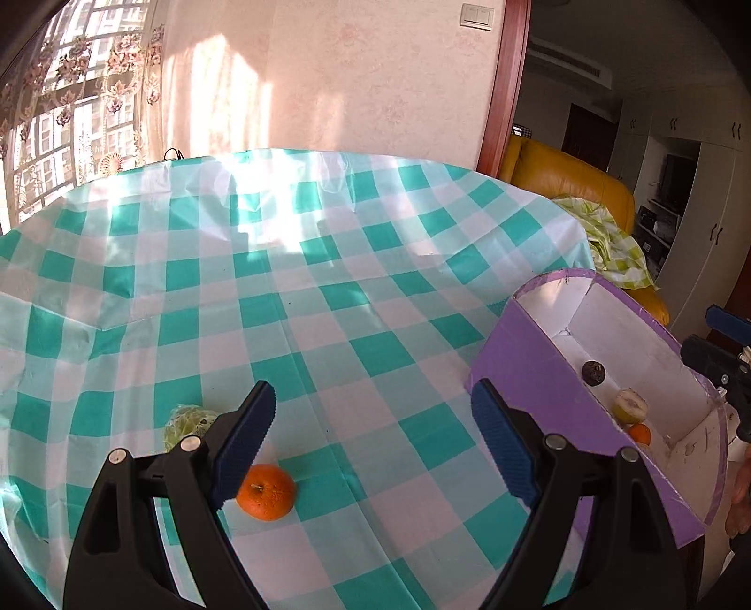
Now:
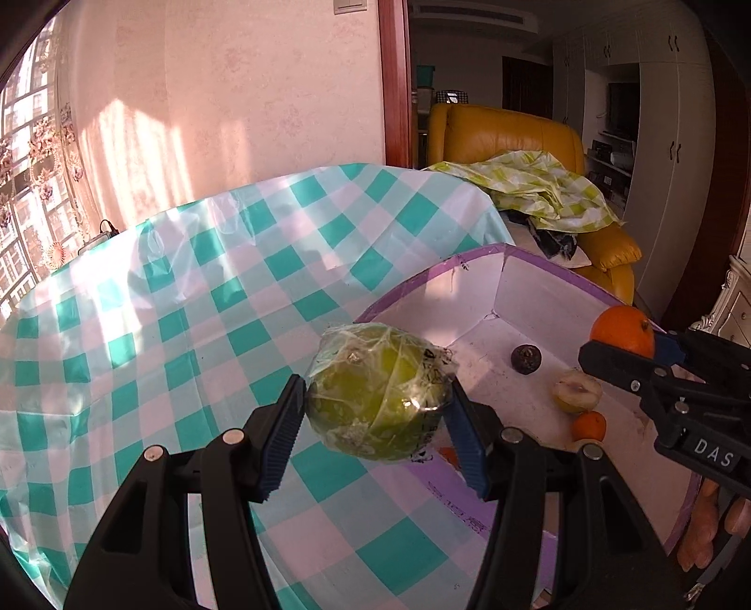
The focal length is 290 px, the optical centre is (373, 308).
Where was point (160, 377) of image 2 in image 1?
[232, 312]
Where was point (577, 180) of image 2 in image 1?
[625, 239]
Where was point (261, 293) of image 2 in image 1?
[356, 258]
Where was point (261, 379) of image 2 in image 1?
[362, 338]
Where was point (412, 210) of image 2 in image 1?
[516, 223]
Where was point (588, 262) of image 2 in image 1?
hidden
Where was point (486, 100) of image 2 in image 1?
[549, 142]
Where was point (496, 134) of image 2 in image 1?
[562, 177]
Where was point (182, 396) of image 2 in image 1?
[262, 336]
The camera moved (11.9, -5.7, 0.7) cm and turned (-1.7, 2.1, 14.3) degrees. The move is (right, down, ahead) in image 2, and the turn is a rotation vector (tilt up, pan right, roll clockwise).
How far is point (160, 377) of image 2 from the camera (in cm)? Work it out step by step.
In image 1: (232, 312)
Lens distortion: too large to triangulate
Depth ~ 32.1 cm
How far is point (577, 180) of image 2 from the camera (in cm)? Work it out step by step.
In image 1: (625, 239)
Lens distortion: too large to triangulate
Depth ~ 93.1 cm
